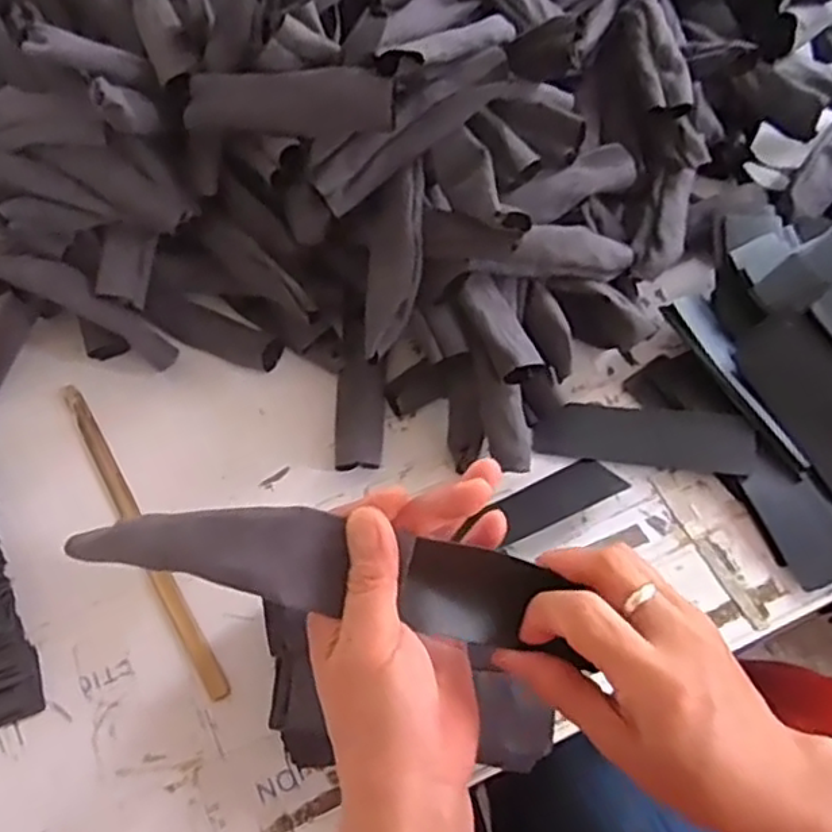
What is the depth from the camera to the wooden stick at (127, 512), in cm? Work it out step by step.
Edge pixels: (65, 388), (223, 701)
Physical size across the view ≈ 24.8 cm
Size in pixels = √((223 − 65)² + (701 − 388)²) = 351 px
Focal length ≈ 800 px
Distance = focal length × physical size ÷ size in pixels = 800 × 24.8 ÷ 351 = 56.5 cm
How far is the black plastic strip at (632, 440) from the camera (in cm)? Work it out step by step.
Edge pixels: (533, 427), (757, 450)
Physical size across the view ≈ 16.1 cm
Size in pixels = √((757 − 533)² + (450 − 427)²) = 225 px
Distance = focal length × physical size ÷ size in pixels = 800 × 16.1 ÷ 225 = 57.2 cm
